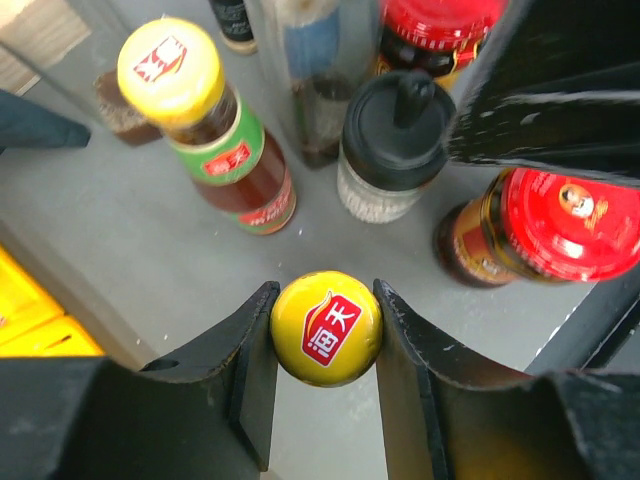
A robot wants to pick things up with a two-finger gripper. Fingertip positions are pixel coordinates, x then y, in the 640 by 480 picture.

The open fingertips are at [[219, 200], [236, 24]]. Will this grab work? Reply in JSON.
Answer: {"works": true}

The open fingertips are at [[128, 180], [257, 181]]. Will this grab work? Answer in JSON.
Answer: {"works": false, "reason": "slips"}

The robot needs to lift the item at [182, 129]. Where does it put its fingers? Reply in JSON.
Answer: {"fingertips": [[141, 160], [264, 84]]}

